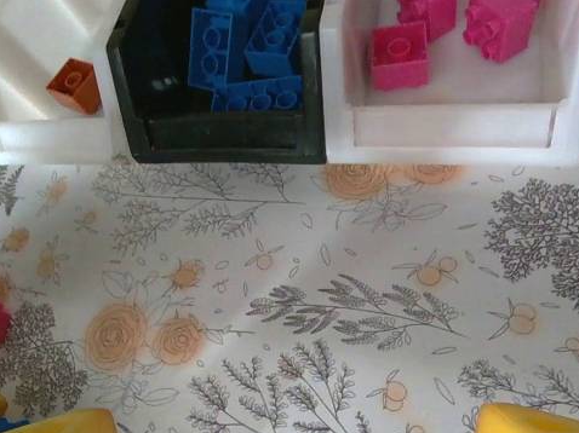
**If each half of the frame held a separate inventory, which half's inventory, left or right, would be missing the brown-orange lego seen at (73, 86)?**
Right.

**In the camera view, does sliding the brown-orange lego seen at (73, 86) toward the blue lego seen at (218, 33) mean moving it right or left?**
Right.

**Compared with the pink lego seen at (399, 56), which side edge of the frame is the blue lego seen at (218, 33) farther from, left or right?**
Right.

